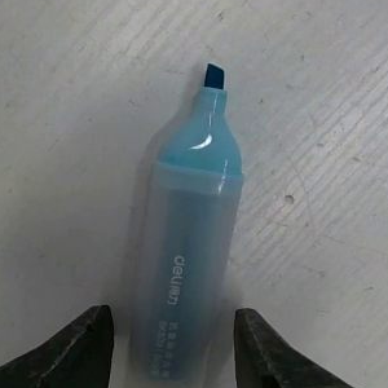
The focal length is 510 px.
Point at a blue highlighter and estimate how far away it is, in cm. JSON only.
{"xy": [182, 238], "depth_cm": 12.9}
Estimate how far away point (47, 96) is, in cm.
13.2
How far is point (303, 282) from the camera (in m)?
0.153
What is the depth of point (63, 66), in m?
0.130
